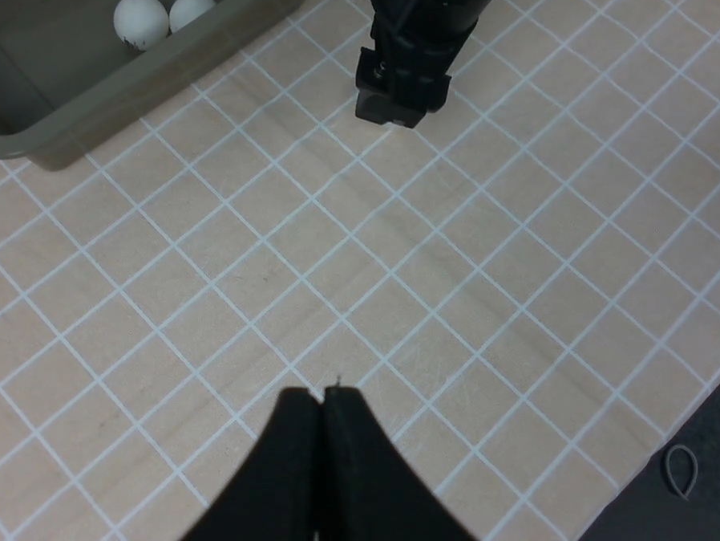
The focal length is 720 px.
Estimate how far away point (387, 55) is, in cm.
40.5
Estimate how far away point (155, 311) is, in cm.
48.3
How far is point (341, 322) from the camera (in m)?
0.484
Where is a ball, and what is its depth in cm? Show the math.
Pixel: (142, 18)
Edges: (118, 35), (162, 5)
Apparent size = sqrt((162 - 118)**2 + (35 - 5)**2) = 53 px
Physical size ~ 3.9 cm
Depth = focal length * physical size / apparent size = 720 * 3.9 / 53 = 53.0 cm
